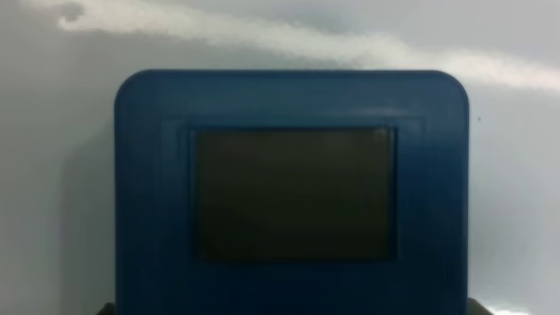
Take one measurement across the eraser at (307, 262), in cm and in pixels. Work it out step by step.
Actual size ≈ 5.2 cm
Edge pixels: (118, 262), (466, 263)
Apparent size = √((466 - 118)² + (263 - 262)²) = 348 px
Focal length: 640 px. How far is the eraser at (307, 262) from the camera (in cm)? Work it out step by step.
Distance from the camera = focal length · actual size / apparent size = 640 · 5.2 / 348 = 9.6 cm
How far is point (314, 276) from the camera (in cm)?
9.6
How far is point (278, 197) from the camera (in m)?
0.096
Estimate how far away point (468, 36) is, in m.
0.123
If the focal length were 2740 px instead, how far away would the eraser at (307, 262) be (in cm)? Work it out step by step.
Distance from the camera = focal length · actual size / apparent size = 2740 · 5.2 / 348 = 40.9 cm
